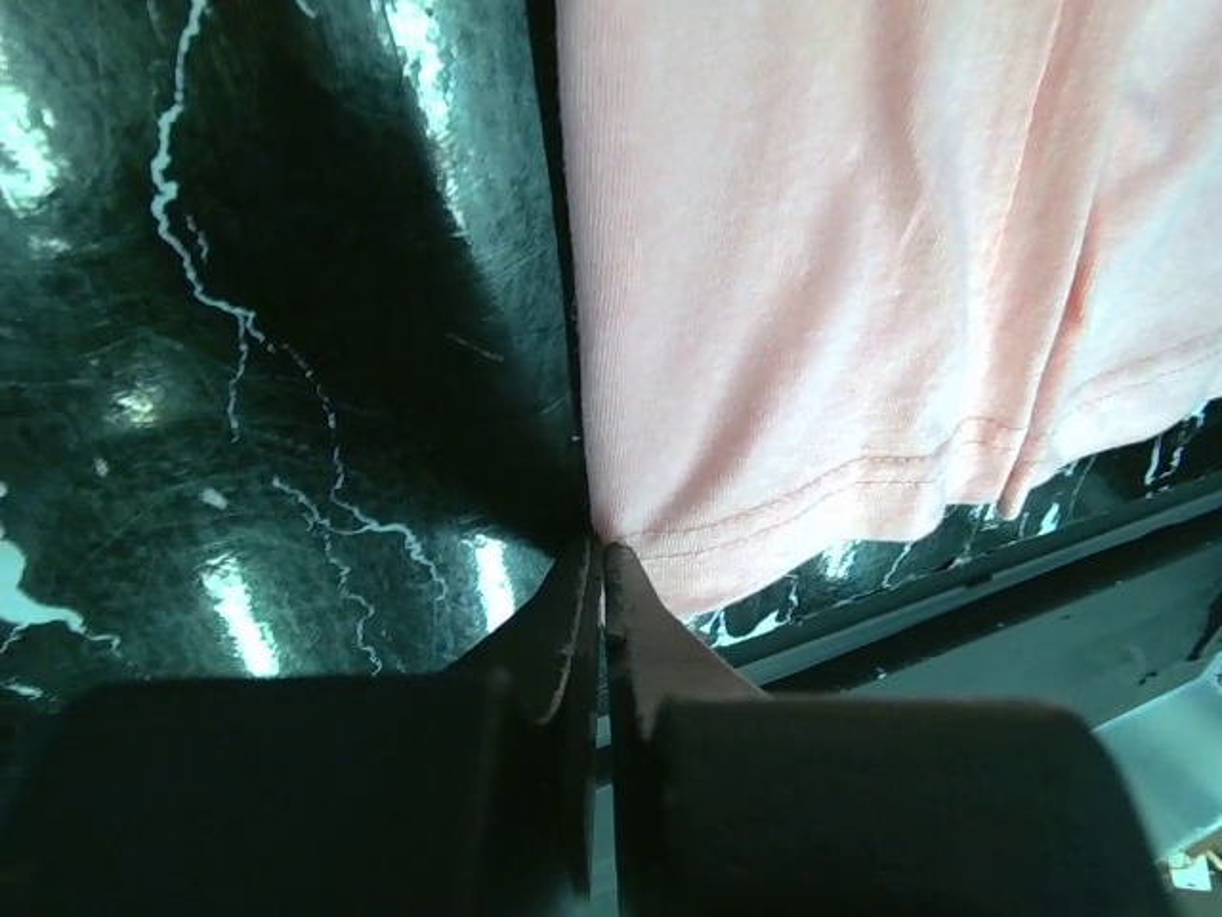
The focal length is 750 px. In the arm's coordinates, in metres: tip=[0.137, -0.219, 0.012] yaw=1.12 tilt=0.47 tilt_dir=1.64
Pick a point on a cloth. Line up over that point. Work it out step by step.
Cloth: at (898, 253)
Spot straight below the gripper: (603, 561)
Gap right in the image: about 0.056 m
Gap up in the image: about 0.057 m
Image right, in the arm's axes = (cos(yaw), sin(yaw)) = (cos(1.12), sin(1.12)) = (0.436, 0.900)
Image up, in the arm's axes = (-sin(yaw), cos(yaw)) = (-0.900, 0.436)
Move = gap right * image right + gap up * image up = 0.056 * (0.436, 0.900) + 0.057 * (-0.900, 0.436) = (-0.027, 0.075) m
New position = tip + move = (0.137, -0.219) + (-0.027, 0.075) = (0.110, -0.144) m
Length of the move = sqrt((-0.027)^2 + 0.075^2) = 0.080 m
Lined up before moving (within 0.02 m)? 0.080 >= 0.02, so no
